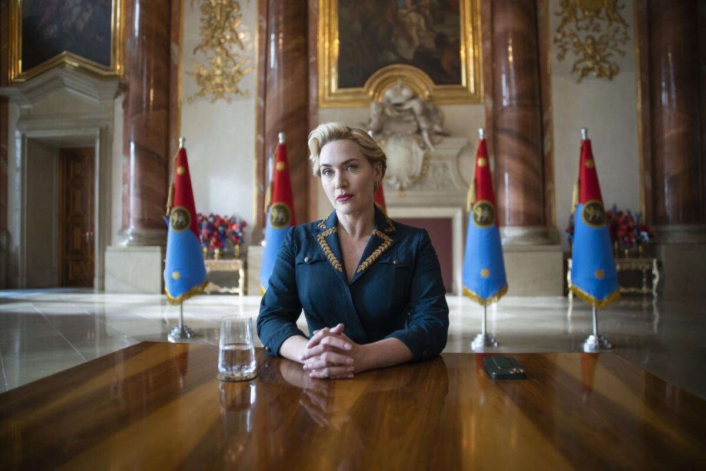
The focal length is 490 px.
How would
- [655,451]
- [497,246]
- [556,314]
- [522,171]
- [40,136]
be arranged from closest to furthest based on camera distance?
1. [655,451]
2. [497,246]
3. [556,314]
4. [522,171]
5. [40,136]

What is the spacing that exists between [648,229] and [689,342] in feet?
14.1

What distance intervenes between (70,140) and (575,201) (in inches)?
392

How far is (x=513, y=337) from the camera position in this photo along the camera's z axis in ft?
16.1

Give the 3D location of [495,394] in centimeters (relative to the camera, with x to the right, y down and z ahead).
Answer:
(31, 35, 107)

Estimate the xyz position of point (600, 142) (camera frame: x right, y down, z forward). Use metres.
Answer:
(4.42, -1.66, 8.72)

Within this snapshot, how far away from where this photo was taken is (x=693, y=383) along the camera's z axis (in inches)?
131

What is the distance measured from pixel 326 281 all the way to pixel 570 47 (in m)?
8.93

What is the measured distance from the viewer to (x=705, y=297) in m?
7.77

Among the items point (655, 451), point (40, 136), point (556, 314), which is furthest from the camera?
point (40, 136)

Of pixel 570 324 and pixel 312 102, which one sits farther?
pixel 312 102

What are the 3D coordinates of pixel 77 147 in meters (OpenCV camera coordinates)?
(-6.06, -1.94, 10.73)

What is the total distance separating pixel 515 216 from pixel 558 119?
2.03 metres

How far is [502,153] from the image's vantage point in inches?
333

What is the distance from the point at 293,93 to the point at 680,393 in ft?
27.7

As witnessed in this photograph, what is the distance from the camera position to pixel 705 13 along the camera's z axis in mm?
8148

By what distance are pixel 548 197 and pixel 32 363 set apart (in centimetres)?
790

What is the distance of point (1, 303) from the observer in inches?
293

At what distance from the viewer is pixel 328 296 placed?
63.5 inches

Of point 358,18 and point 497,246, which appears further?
point 358,18

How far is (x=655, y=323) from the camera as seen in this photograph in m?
5.54

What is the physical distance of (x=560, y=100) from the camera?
28.7 feet

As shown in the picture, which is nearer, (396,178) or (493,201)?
(493,201)
